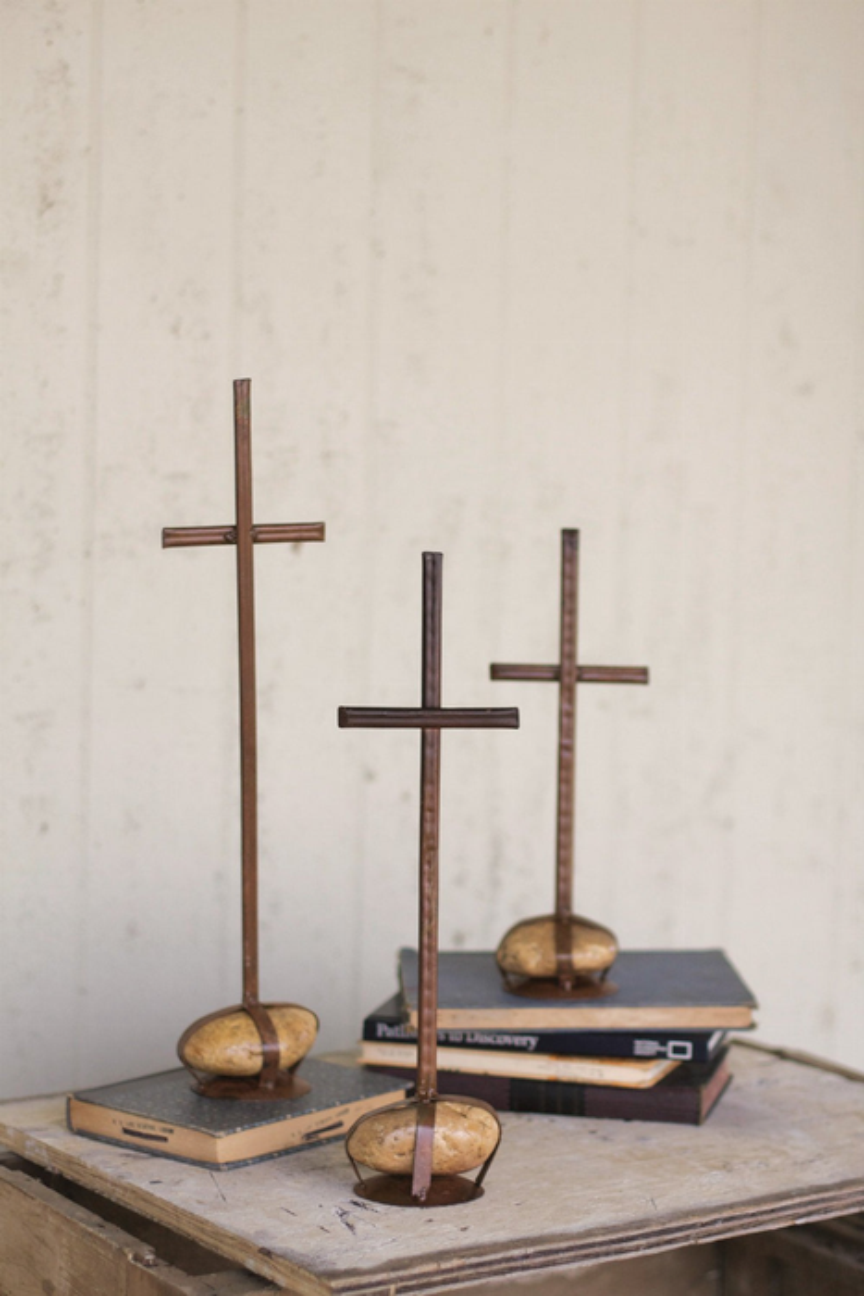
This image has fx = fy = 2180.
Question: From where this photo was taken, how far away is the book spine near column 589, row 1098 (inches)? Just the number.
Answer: 54.2

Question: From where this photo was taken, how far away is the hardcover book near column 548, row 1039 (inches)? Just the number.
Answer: 54.1

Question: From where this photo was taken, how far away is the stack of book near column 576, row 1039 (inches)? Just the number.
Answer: 54.0

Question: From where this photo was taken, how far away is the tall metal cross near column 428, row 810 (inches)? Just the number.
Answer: 47.7

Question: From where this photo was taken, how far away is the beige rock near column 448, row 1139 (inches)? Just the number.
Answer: 46.7

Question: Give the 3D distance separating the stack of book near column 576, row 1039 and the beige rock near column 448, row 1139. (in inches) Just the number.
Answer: 8.1

